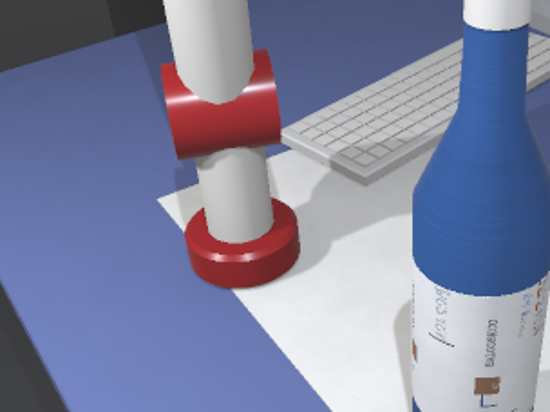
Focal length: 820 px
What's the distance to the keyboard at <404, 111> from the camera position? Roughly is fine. 34 inches.
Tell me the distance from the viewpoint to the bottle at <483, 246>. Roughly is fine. 16 inches.
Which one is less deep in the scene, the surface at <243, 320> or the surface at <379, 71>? The surface at <243, 320>.
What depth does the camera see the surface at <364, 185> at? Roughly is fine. 31 inches.
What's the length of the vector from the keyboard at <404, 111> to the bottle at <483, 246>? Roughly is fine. 19 inches.
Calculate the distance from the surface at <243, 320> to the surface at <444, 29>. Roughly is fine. 23 inches.
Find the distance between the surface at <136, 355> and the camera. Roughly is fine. 25 inches.
